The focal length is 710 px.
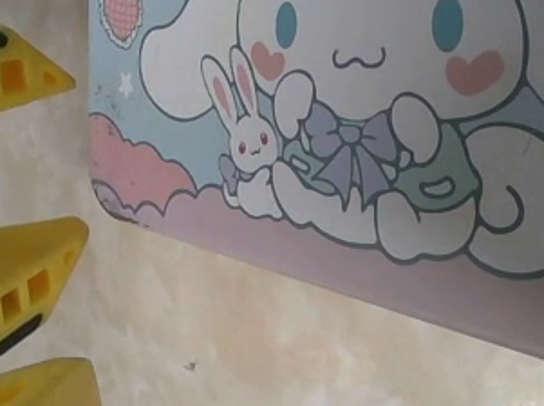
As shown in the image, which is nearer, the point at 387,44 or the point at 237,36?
the point at 387,44

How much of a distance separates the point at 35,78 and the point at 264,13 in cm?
12.7

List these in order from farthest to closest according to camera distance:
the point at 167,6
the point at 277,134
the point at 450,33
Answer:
the point at 167,6
the point at 277,134
the point at 450,33

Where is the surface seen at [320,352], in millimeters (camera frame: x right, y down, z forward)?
(16, 48, 235)

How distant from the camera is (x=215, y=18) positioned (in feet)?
0.46

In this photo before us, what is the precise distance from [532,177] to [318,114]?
4.1 cm

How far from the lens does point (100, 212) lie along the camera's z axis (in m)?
0.33

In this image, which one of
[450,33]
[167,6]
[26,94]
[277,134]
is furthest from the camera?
[26,94]

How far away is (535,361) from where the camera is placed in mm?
178

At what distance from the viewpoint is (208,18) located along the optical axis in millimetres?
142

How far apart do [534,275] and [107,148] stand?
112 mm

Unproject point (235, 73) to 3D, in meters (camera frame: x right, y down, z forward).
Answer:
(-0.007, -0.025, 0.137)

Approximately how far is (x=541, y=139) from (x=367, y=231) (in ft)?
0.11

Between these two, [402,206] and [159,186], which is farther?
[159,186]

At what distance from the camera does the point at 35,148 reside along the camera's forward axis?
377mm

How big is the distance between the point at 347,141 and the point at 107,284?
0.779 feet

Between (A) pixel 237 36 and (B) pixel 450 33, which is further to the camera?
(A) pixel 237 36

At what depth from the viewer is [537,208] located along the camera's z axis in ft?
0.31

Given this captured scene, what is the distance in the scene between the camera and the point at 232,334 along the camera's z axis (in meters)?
0.27

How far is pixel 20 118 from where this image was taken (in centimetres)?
38.7

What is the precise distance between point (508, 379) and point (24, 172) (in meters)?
0.29

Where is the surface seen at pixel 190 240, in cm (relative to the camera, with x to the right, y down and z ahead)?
(-1.7, 0.8, 15.4)

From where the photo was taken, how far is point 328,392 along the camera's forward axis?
0.770 ft
